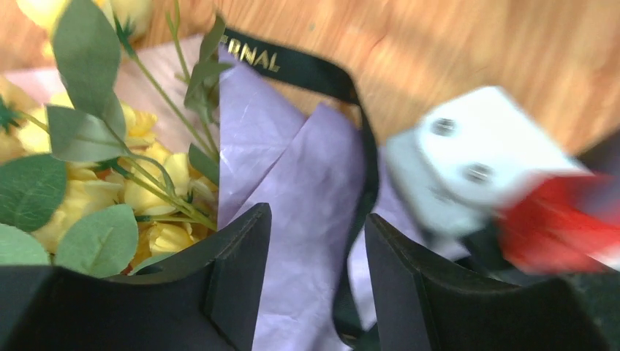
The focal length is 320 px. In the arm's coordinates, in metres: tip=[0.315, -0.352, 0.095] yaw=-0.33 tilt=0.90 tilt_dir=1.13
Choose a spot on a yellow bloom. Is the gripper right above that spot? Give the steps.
Yellow bloom: at (91, 195)
Where the gripper would land: (309, 213)
Offset right in the picture ≈ -0.108 m
Offset up in the picture ≈ 0.010 m
Picture right, in the arm's axes = (cos(yaw), sin(yaw)) = (cos(-0.33), sin(-0.33)) = (0.946, -0.324)
Picture up, in the arm's axes = (-sin(yaw), cos(yaw)) = (0.324, 0.946)
Move = offset right * picture right + offset up * picture up = -0.108 * (0.946, -0.324) + 0.010 * (0.324, 0.946) = (-0.099, 0.044) m
Target = tip + move = (0.315, -0.352) + (-0.099, 0.044) = (0.216, -0.308) m
Distance to move = sqrt((-0.099)^2 + 0.044^2) = 0.108 m
Lined up (within 0.02 m)? 0.108 >= 0.02, so no
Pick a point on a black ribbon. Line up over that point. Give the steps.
Black ribbon: at (304, 71)
Where the gripper would land: (309, 213)
Offset right in the picture ≈ 0.000 m
Offset up in the picture ≈ 0.094 m
Picture right, in the arm's axes = (cos(yaw), sin(yaw)) = (cos(-0.33), sin(-0.33)) = (0.946, -0.324)
Picture up, in the arm's axes = (-sin(yaw), cos(yaw)) = (0.324, 0.946)
Move = offset right * picture right + offset up * picture up = 0.000 * (0.946, -0.324) + 0.094 * (0.324, 0.946) = (0.030, 0.089) m
Target = tip + move = (0.315, -0.352) + (0.030, 0.089) = (0.345, -0.263) m
Distance to move = sqrt(0.030^2 + 0.089^2) = 0.094 m
Lined up to begin with (within 0.02 m)? 0.094 >= 0.02, so no
